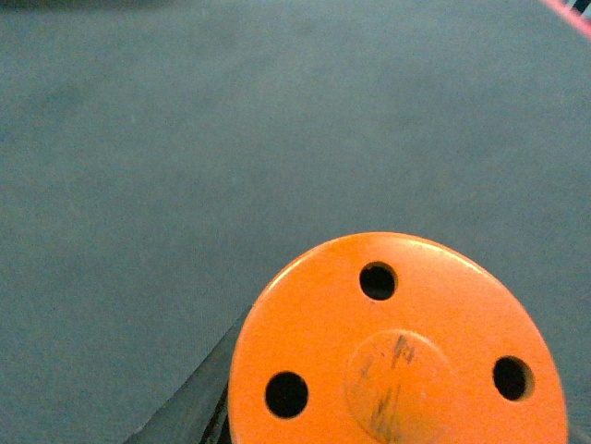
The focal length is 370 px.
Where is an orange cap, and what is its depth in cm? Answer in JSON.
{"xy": [382, 339], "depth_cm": 6.8}
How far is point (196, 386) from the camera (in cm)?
7.0
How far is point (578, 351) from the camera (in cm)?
23.3
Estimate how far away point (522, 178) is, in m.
0.354
